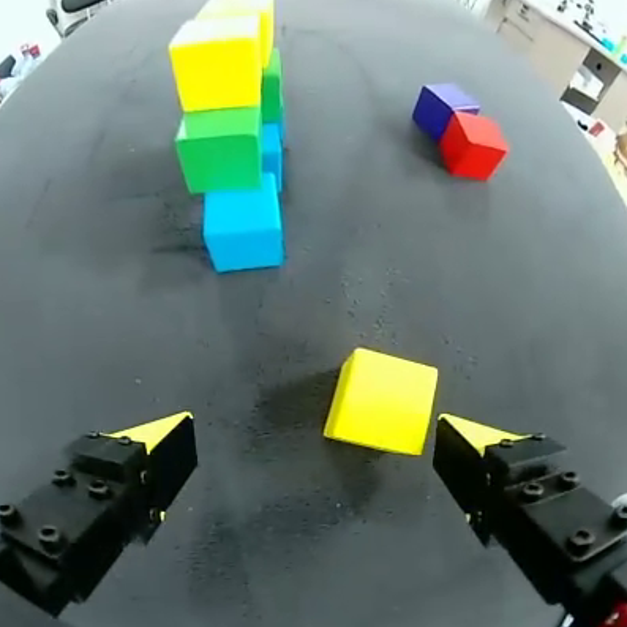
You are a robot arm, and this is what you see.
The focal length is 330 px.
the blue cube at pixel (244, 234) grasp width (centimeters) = 3
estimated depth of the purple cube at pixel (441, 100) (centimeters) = 17
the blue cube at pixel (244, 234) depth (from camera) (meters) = 0.12
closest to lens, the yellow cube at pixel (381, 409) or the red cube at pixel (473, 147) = yellow cube
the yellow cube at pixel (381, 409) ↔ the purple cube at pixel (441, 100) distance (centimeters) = 19
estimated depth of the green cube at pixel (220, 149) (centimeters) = 11
